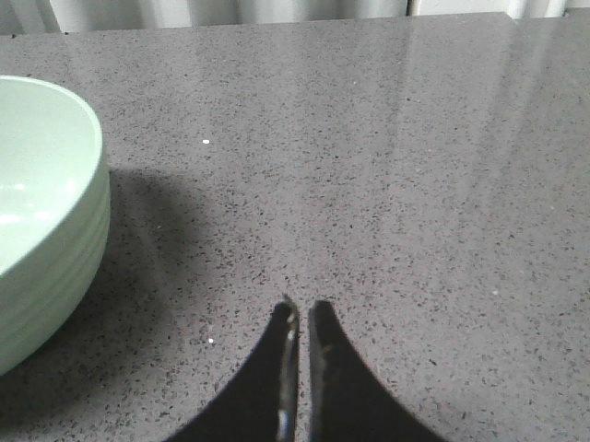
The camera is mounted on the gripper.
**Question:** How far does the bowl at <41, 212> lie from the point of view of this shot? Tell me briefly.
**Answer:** 29.6 cm or so.

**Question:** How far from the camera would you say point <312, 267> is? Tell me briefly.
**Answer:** It's roughly 28.0 cm from the lens.

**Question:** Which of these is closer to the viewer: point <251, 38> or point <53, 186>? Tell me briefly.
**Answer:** Point <53, 186> is nearer the lens.

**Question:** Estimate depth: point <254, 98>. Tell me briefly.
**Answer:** It's 43.1 cm away.

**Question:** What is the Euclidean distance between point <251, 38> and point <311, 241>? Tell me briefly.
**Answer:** It comes to 33.2 cm.

